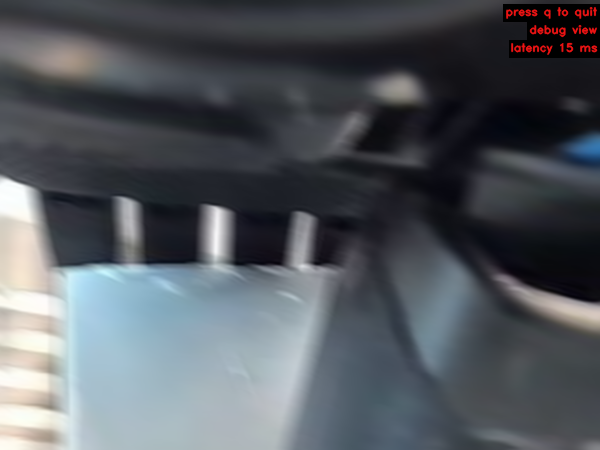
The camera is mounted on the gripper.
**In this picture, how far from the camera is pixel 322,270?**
9.4 centimeters

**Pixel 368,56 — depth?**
4.9 centimeters

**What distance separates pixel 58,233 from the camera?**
9.7 centimeters

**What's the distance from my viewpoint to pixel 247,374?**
8.8 centimeters

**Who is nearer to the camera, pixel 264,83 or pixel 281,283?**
pixel 264,83

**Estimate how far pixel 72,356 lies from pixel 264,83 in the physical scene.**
5.6 centimeters

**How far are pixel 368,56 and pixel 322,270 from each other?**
5.0 centimeters

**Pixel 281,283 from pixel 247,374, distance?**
1.5 centimeters

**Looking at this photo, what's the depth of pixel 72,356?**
8.5 centimeters

